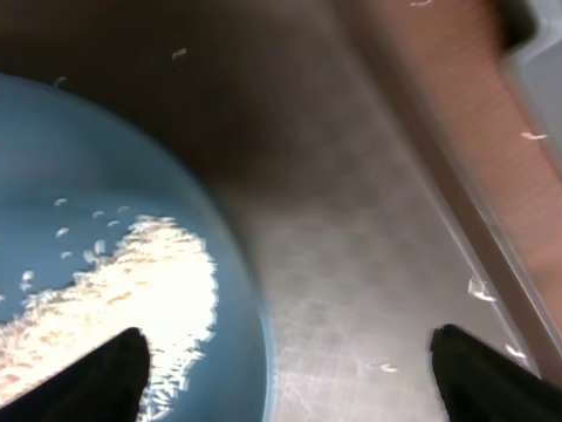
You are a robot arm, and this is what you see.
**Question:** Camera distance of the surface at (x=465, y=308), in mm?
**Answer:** 196 mm

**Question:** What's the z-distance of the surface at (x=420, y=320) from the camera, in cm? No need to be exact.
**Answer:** 19 cm

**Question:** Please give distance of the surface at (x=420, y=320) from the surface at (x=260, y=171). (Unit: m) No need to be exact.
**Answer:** 0.11 m

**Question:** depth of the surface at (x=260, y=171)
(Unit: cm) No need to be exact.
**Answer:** 18 cm

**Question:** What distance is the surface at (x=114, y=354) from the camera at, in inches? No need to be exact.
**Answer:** 3 in

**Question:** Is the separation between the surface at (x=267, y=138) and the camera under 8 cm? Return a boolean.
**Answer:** False

